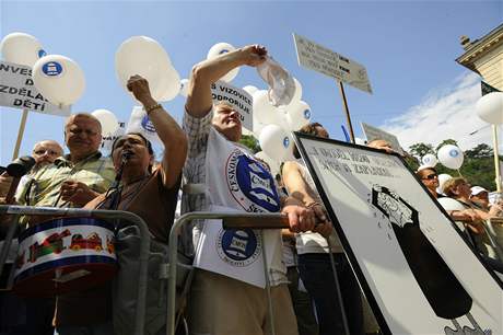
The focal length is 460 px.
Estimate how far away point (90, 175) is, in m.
2.178
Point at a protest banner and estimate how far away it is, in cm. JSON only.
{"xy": [332, 69], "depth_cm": 298.6}
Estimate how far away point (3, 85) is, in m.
2.837
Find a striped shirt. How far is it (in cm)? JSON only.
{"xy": [66, 172], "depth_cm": 220.9}
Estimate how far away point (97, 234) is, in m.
1.420
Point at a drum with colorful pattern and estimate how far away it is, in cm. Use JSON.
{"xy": [65, 256], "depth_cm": 135.6}
